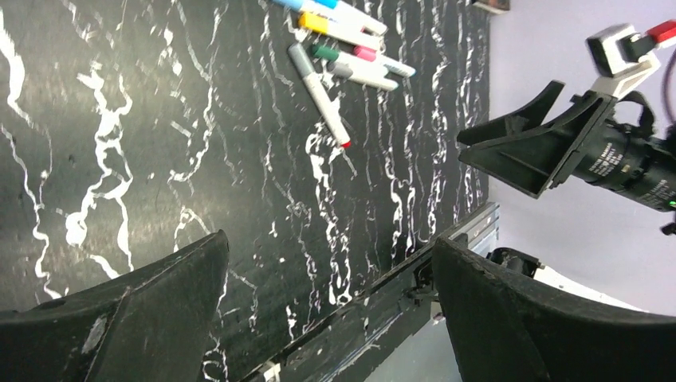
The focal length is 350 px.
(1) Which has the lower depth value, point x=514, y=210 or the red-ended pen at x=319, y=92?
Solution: the red-ended pen at x=319, y=92
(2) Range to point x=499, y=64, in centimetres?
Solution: 73.5 cm
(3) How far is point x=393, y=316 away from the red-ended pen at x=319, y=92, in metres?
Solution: 0.353 m
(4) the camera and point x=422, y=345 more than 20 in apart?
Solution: yes
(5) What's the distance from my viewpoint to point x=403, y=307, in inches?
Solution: 21.4 in
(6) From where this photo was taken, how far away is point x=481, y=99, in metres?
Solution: 0.690 m
